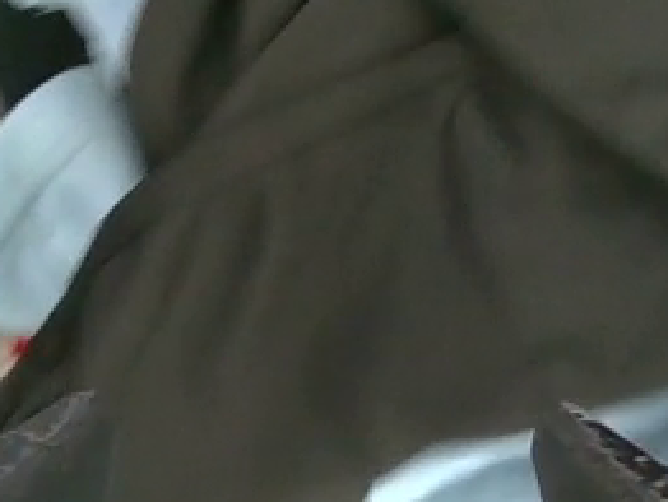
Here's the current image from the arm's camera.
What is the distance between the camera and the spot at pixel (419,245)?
around 22.7 centimeters
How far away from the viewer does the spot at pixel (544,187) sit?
around 22.7 centimeters
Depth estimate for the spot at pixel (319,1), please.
around 22.5 centimeters
